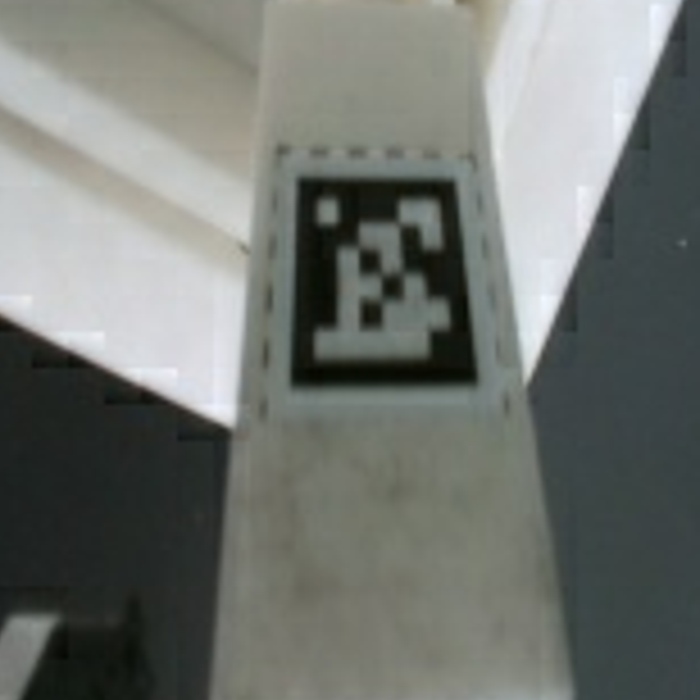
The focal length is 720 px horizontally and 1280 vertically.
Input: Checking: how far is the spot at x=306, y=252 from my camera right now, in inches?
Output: 3.1 in
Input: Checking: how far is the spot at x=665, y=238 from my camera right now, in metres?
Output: 0.169 m
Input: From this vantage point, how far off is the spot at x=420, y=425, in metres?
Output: 0.070 m
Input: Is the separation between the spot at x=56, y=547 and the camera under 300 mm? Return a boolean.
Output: True
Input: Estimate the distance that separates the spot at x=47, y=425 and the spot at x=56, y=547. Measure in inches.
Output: 0.9 in
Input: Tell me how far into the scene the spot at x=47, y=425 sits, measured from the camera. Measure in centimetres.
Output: 18.4 cm
